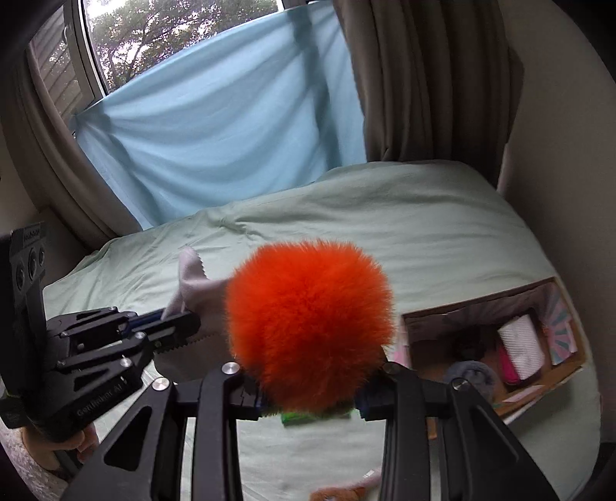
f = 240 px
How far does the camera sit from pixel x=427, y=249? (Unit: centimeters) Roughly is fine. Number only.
43
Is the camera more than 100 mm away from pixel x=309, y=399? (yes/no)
No.
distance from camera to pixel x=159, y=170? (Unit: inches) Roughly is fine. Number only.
31
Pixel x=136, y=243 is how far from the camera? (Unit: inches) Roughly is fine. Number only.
29
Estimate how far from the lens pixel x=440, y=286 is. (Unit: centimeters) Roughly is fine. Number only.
37
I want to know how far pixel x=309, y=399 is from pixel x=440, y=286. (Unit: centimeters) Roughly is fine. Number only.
38
